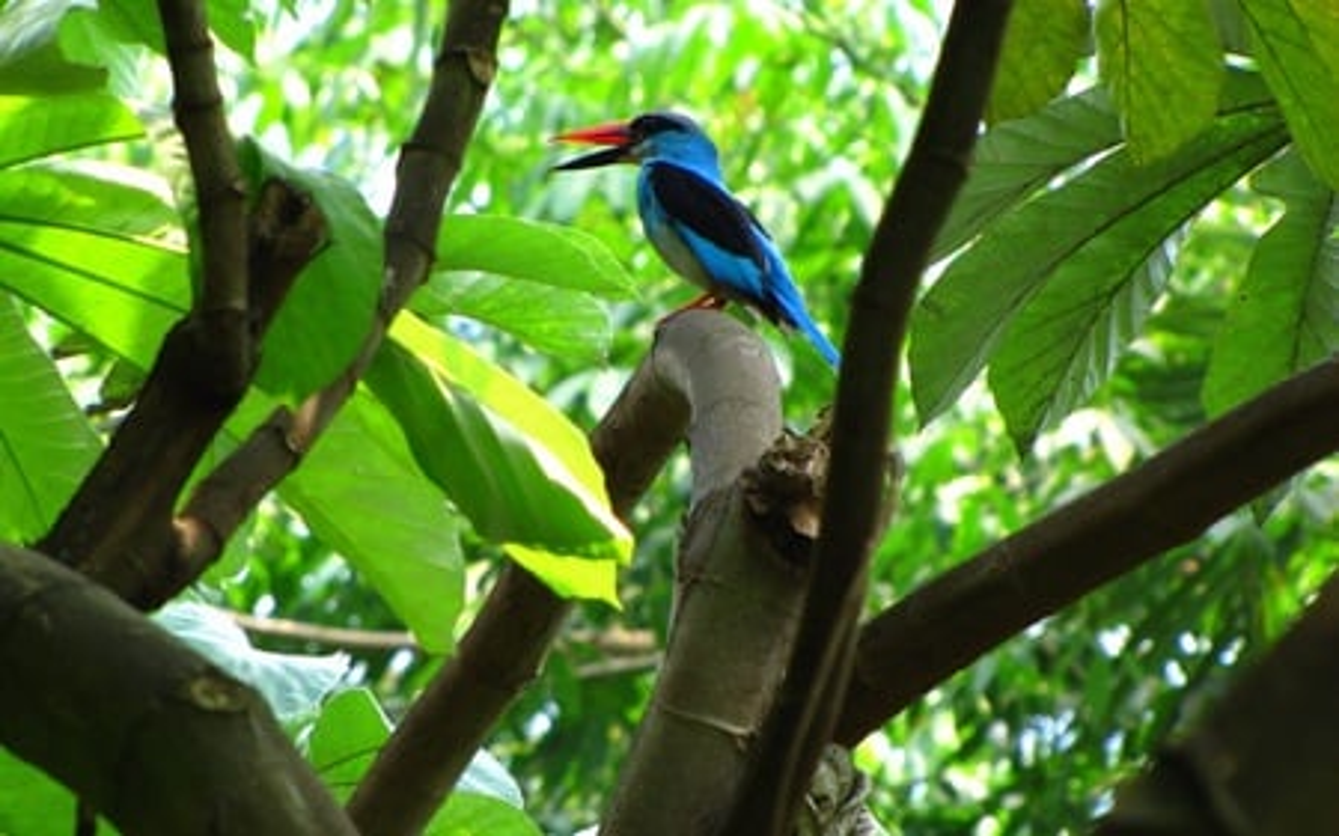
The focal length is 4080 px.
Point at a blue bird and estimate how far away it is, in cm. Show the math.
Position in the image: (700, 218)
Edges: (614, 123), (834, 364)
Size in the image = √((834 − 614)² + (364 − 123)²) = 326 px
Physical size ≈ 19.0 cm
Depth = focal length × physical size ÷ size in the image = 4080 × 19.0 ÷ 326 = 237.8 cm
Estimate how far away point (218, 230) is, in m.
0.956
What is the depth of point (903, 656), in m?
1.038
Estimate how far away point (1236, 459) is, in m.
1.019
